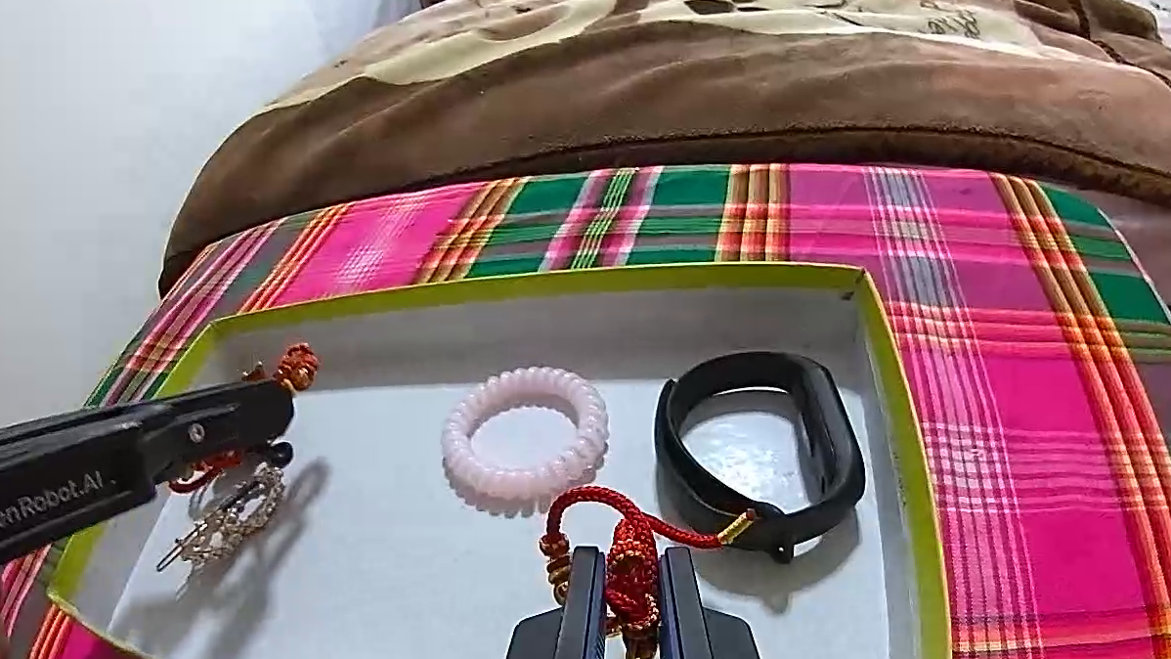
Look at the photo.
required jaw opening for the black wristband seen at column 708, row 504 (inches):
2
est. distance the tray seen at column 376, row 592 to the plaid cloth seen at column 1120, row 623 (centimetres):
21
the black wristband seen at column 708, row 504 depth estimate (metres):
0.15
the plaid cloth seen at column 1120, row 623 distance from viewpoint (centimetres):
11
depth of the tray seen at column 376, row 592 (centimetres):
16
